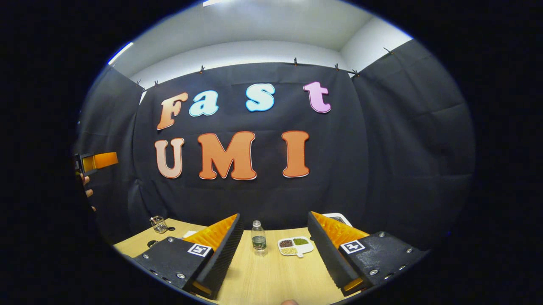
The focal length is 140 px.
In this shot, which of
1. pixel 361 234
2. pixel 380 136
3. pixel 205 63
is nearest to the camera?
pixel 361 234

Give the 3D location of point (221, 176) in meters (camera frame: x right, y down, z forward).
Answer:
(-0.286, 0.135, 0.722)

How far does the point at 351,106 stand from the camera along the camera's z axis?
32.94 inches

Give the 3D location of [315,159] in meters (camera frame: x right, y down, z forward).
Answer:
(0.259, 0.028, 0.788)

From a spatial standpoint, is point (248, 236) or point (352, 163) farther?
point (352, 163)

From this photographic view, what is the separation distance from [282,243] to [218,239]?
1.959 feet

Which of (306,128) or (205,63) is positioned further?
(205,63)

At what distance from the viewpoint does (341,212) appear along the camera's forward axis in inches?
29.71

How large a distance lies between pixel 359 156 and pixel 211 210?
41.09 inches

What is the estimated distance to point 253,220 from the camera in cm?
74.6

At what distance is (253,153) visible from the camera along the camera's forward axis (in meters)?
0.750

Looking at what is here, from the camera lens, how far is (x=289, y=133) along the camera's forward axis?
78.2 cm

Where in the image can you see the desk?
[271, 275]

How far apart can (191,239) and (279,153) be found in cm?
71.4

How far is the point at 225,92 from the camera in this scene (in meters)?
0.759

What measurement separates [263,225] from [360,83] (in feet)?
4.781

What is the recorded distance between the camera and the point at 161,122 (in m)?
0.706

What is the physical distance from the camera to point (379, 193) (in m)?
0.652
